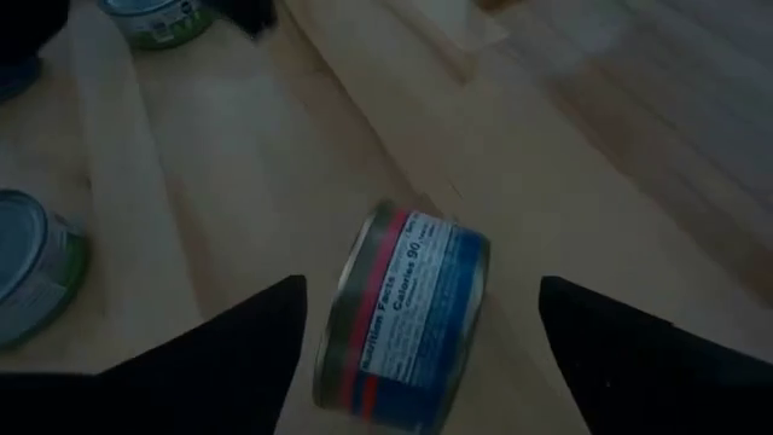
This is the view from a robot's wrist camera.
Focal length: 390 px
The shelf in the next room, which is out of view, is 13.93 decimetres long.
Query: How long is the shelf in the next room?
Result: The shelf in the next room is 13.93 decimetres long.
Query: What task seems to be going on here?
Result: The gripper seems to be picking up or placing a can.
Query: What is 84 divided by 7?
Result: 84 divided by 7 is 12.
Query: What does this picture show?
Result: It shows a dim, close view of a can between two dark gripper fingers on a wooden surface, with other cans nearby.
Query: Report the distance the tin at (401, 317) lies ahead of the fingertips along the gripper's heading. Report lengths in centimetres. Return JSON.
Result: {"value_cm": 0.6}
Query: Does the direction the gripper faces take it within 3 cm of the tin at (401, 317)? Return JSON.
Result: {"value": true}
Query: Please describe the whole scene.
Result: A can with a nutrition label and blue and red bands sits between two dark gripper fingers, above or on a pale wooden surface. More cans, some with green on their labels, are at the left and upper left. The picture is dim and a little blurry.
